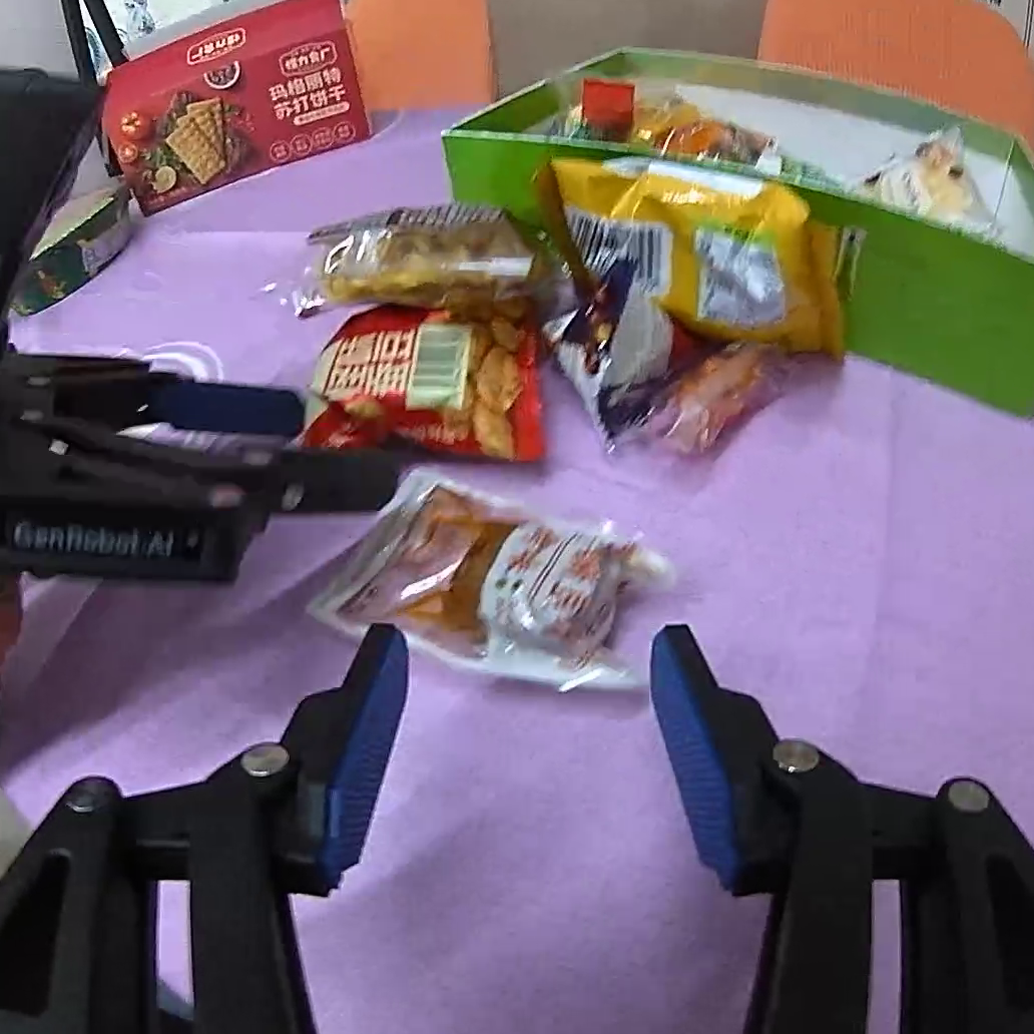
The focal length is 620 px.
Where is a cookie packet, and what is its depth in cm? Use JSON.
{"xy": [439, 380], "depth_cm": 19.0}
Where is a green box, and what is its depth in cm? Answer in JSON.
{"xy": [956, 308], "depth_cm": 17.9}
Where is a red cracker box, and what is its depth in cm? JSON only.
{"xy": [249, 90], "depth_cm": 40.5}
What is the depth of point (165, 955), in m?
0.107
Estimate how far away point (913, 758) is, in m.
0.124
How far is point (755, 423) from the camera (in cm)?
20.4
